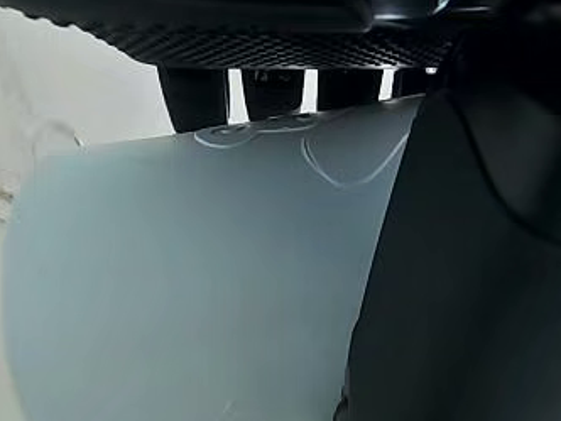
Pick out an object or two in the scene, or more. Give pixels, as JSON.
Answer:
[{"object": "cup", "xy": [193, 313]}]

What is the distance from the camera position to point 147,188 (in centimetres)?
9.5

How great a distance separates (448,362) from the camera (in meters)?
0.074

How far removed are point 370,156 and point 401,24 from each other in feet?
0.096

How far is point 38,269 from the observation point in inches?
3.74

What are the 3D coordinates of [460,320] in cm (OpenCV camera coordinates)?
(2.5, 1.5, 7.1)

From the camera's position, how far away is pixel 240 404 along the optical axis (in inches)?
3.73

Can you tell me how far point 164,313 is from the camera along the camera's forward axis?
0.303 feet

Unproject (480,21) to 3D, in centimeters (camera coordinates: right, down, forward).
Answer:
(2.6, -2.4, 6.2)

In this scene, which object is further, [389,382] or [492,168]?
[389,382]

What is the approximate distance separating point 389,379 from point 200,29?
6.0cm

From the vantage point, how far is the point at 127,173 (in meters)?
0.098

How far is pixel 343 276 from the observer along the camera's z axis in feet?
0.291

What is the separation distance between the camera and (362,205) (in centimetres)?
8.8

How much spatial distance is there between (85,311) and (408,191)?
5.9 cm

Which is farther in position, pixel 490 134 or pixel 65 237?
pixel 65 237
